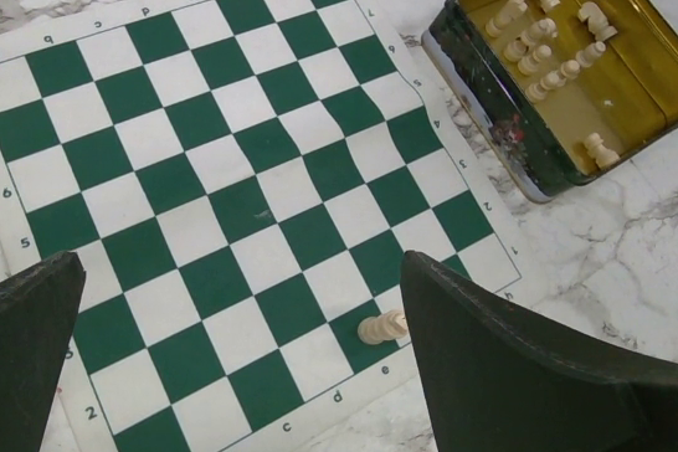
forward distance from the gripper tips along the gripper's pointing direction to the green-and-white checkered board at column 204, row 142 ... 0.192 m.
the pawn at column 529, row 63 approach-axis distance ahead of gripper ... 0.285 m.
side shift to align with the green-and-white checkered board at column 204, row 142 ... 0.034 m to the left.
the pawn at column 529, row 63 left/right from fingers ... 0.228 m to the right.
